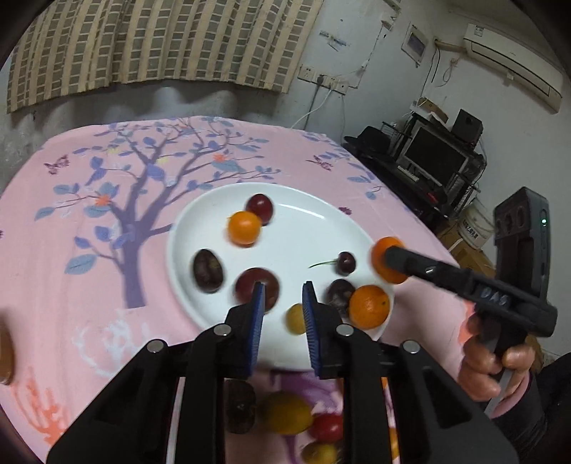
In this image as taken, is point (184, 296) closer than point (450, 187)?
Yes

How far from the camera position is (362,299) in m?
0.191

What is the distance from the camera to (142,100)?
684 millimetres

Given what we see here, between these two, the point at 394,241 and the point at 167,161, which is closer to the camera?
the point at 394,241

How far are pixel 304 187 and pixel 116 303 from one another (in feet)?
1.189

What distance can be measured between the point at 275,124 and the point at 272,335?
3.728 ft

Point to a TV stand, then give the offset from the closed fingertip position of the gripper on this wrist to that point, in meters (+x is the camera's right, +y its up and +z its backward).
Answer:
(423, 189), offset (0.752, 0.276, -0.845)

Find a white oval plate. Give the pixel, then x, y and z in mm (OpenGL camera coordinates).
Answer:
(314,228), at (47, 9, -319)

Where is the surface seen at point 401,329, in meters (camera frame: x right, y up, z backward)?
(0.153, -0.122, -0.233)

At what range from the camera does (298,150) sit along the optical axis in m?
0.556

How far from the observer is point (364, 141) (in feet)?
3.807

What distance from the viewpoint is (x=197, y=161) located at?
1.197 feet

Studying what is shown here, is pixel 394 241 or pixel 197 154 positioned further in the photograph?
pixel 197 154

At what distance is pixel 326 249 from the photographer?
11.71 inches

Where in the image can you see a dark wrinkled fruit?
(239, 410)

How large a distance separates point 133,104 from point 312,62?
905 millimetres

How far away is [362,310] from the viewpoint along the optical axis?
0.188m

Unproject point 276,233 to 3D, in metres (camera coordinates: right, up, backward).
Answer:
(-0.007, 0.001, -0.289)

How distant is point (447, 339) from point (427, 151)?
56.37 inches

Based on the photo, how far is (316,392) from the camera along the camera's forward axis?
0.522 ft
